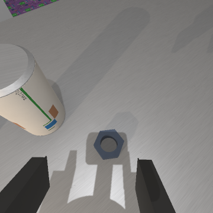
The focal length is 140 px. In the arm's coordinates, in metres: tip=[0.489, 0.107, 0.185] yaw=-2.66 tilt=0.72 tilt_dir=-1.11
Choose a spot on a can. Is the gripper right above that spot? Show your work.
Can: at (12, 87)
Where the gripper would land if lowered vertically: (99, 175)
Offset right in the picture ≈ -0.074 m
Offset up in the picture ≈ 0.064 m
Picture right, in the arm's axes = (cos(yaw), sin(yaw)) = (cos(-2.66), sin(-2.66)) = (-0.886, -0.463)
Picture up, in the arm's axes = (-sin(yaw), cos(yaw)) = (0.463, -0.886)
Move = offset right * picture right + offset up * picture up = -0.074 * (-0.886, -0.463) + 0.064 * (0.463, -0.886) = (0.095, -0.022) m
New position = tip + move = (0.489, 0.107) + (0.095, -0.022) = (0.584, 0.085) m
Distance to move = sqrt(0.095^2 + (-0.022)^2) = 0.098 m
Lined up (within 0.02 m)? 0.098 >= 0.02, so no
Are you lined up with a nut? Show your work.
Nut: at (110, 135)
Where the gripper would land if lowered vertically: (99, 175)
Offset right in the picture ≈ 0.014 m
Offset up in the picture ≈ 0.053 m
Picture right, in the arm's axes = (cos(yaw), sin(yaw)) = (cos(-2.66), sin(-2.66)) = (-0.886, -0.463)
Picture up, in the arm's axes = (-sin(yaw), cos(yaw)) = (0.463, -0.886)
Move = offset right * picture right + offset up * picture up = 0.014 * (-0.886, -0.463) + 0.053 * (0.463, -0.886) = (0.012, -0.053) m
New position = tip + move = (0.489, 0.107) + (0.012, -0.053) = (0.501, 0.054) m
Distance to move = sqrt(0.012^2 + (-0.053)^2) = 0.054 m
Lined up (within 0.02 m)? 0.054 >= 0.02, so no
